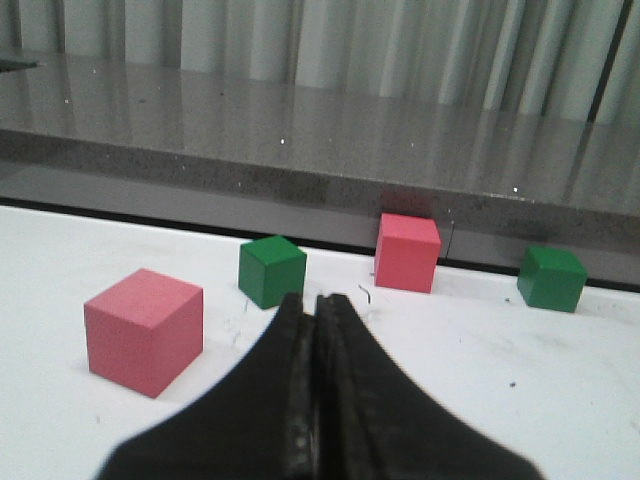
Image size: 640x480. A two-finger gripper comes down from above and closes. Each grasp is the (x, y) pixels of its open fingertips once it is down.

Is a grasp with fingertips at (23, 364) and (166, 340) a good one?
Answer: No

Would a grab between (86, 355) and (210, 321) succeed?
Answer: Yes

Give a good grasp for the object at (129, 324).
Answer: [[80, 343], [205, 316]]

